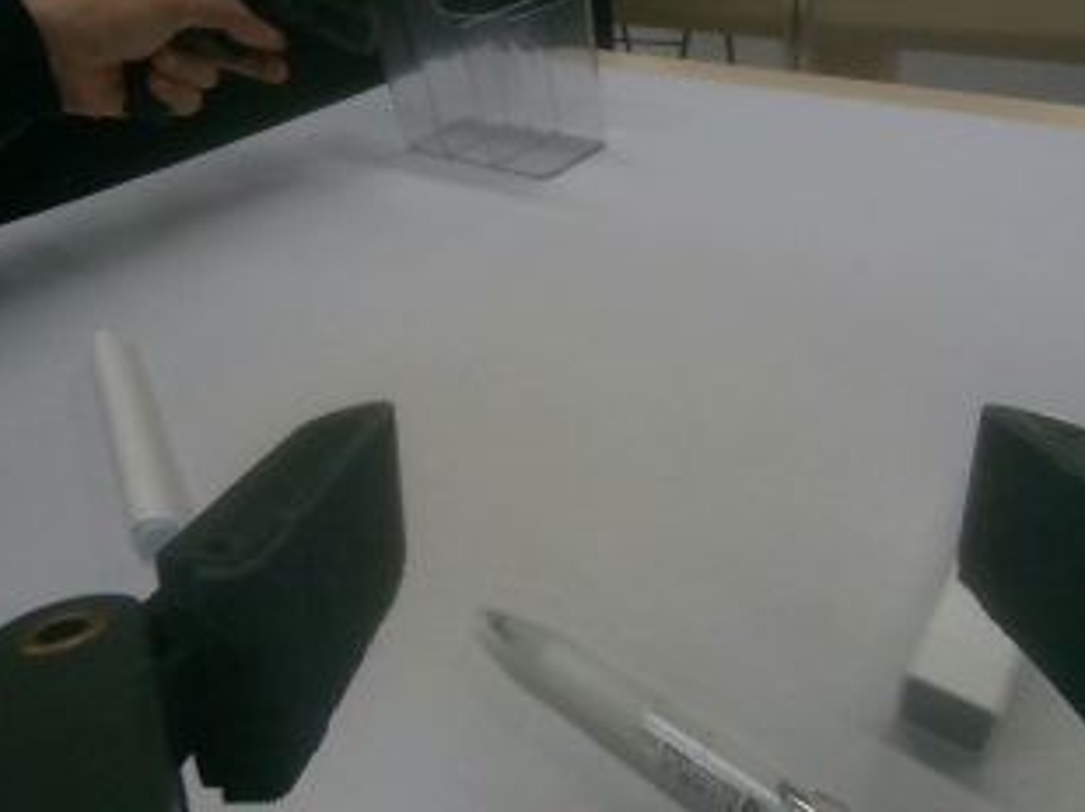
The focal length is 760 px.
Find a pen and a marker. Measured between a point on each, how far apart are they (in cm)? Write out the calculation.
Pen: at (642, 722), depth ≈ 17.6 cm
Marker: at (134, 435), depth ≈ 27.3 cm
Difference in the image plane ≈ 18.9 cm
Depth difference = 27.3 - 17.6 = 9.7 cm
Straight-line distance = √(difference in the image plane² + depth difference²) = √(18.9² + 9.7²) = 21.2 cm
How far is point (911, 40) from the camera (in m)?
1.638
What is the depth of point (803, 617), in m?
0.193
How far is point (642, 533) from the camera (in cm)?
22.1
